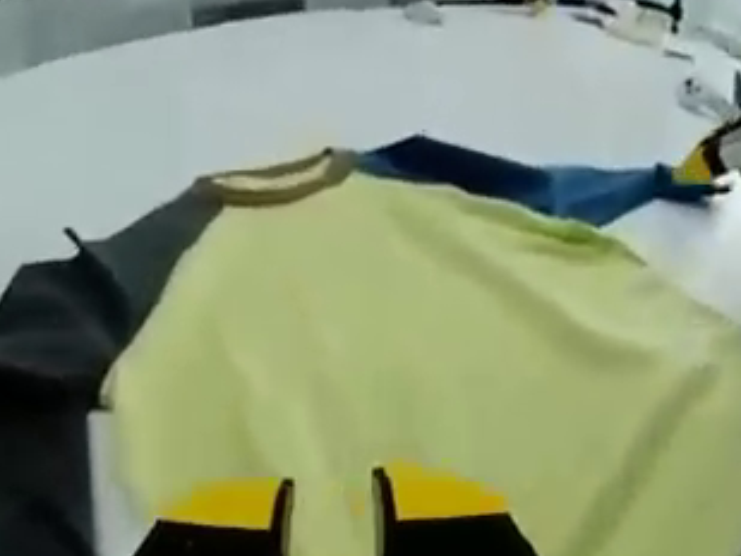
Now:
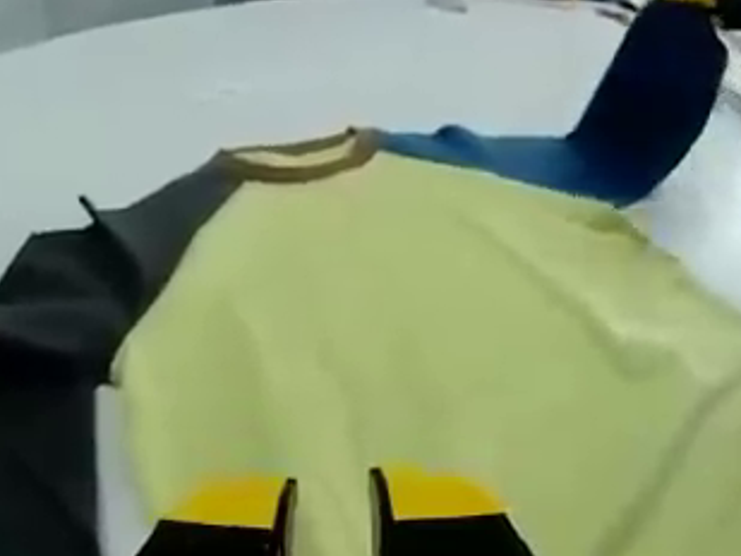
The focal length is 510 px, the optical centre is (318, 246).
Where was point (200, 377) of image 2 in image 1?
[188, 397]
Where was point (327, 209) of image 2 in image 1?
[305, 230]
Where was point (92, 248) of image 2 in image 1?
[79, 277]
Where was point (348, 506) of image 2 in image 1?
[332, 516]
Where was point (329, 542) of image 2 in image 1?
[316, 549]
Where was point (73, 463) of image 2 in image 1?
[70, 483]
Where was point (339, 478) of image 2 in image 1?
[325, 487]
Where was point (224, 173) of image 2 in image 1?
[205, 199]
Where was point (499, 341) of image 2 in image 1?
[475, 351]
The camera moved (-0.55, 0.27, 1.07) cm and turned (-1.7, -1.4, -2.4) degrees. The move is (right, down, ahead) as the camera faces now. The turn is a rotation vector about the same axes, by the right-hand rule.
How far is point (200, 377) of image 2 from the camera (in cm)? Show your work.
Same point in image 1: (188, 397)
Lens distortion: too large to triangulate
Depth ≈ 22.4 cm
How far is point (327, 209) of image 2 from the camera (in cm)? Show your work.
Same point in image 1: (305, 230)
Lens distortion: small
Corrected for the turn = (305, 230) rotated by (1.7, 1.4, 2.4) degrees = (318, 215)
Disparity in x = 318 - 327 = -9 px, too small to triangulate
Depth ≈ 33.9 cm
